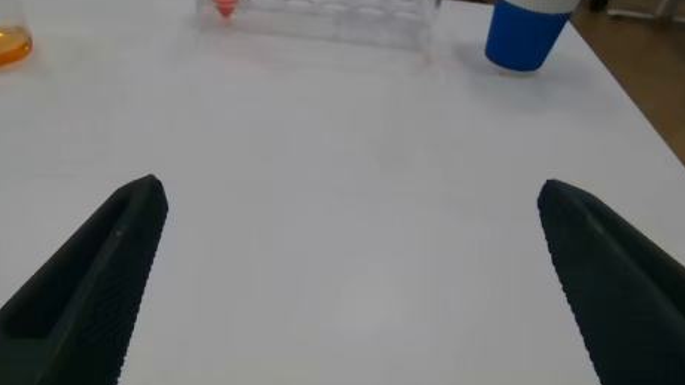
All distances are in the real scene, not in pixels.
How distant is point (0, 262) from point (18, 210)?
42 mm

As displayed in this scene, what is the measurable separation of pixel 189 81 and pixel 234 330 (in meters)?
0.26

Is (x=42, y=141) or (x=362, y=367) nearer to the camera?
(x=362, y=367)

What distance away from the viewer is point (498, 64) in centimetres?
50.6

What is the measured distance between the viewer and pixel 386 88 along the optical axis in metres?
0.45

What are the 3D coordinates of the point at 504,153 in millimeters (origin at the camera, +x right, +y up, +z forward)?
(129, 31, 398)

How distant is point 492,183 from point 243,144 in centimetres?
18.9

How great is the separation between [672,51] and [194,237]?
2959 millimetres

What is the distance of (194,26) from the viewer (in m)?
0.51

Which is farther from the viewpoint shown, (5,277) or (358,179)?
(358,179)

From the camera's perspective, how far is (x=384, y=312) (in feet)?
0.88

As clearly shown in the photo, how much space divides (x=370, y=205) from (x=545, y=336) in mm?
133

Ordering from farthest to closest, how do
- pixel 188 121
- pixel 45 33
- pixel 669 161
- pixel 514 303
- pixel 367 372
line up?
1. pixel 45 33
2. pixel 669 161
3. pixel 188 121
4. pixel 514 303
5. pixel 367 372

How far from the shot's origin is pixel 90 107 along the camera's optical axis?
0.38 metres

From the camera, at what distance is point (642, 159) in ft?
1.36

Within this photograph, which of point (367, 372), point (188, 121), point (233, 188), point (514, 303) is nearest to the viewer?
point (367, 372)

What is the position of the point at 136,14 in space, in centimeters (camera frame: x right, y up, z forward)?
(-22.0, 19.0, 51.0)

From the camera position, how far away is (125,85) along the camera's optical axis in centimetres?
40.8

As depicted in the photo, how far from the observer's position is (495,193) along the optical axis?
1.172 feet

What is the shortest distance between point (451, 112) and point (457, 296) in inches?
8.01

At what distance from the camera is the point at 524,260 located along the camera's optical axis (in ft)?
1.02

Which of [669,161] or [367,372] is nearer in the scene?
[367,372]

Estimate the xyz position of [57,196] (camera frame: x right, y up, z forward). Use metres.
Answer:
(-0.184, -0.003, 0.301)
